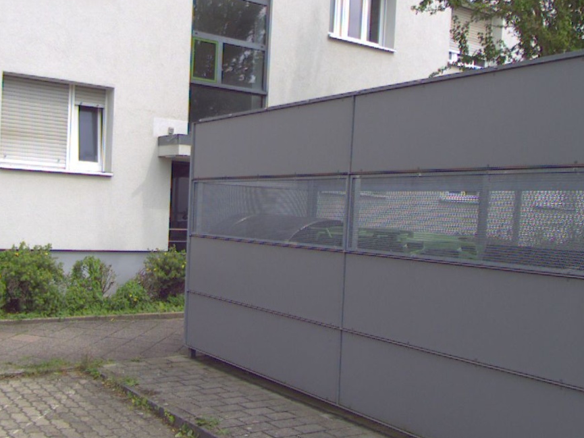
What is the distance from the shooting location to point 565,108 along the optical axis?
369cm

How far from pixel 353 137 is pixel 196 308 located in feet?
8.07

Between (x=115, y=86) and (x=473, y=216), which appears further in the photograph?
(x=115, y=86)

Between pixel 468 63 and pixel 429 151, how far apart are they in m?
0.53

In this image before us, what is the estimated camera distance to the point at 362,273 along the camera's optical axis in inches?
186

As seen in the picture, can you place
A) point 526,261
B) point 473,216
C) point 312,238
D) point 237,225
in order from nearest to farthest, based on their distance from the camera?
1. point 526,261
2. point 473,216
3. point 312,238
4. point 237,225

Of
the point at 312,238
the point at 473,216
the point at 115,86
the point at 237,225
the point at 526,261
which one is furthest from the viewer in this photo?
the point at 115,86

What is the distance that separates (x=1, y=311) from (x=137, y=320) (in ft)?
5.24

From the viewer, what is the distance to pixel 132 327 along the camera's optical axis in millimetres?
7379

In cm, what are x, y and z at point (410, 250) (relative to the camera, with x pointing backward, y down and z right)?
(-442, 20, 74)

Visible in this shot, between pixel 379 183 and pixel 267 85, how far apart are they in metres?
7.73

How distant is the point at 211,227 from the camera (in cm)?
623

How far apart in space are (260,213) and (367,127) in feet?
4.50

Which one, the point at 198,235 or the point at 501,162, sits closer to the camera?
the point at 501,162

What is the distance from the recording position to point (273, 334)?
17.9 feet

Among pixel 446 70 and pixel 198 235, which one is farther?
pixel 198 235

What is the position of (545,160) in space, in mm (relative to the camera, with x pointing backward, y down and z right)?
(-3784, -295, 1313)

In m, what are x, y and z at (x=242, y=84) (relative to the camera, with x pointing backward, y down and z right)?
(-11.83, -2.28, -0.90)

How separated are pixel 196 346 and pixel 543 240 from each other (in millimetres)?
3833

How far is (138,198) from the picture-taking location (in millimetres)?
10441

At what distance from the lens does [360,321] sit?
474 centimetres

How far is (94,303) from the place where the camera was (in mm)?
8208

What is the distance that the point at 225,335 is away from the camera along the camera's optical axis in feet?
19.8
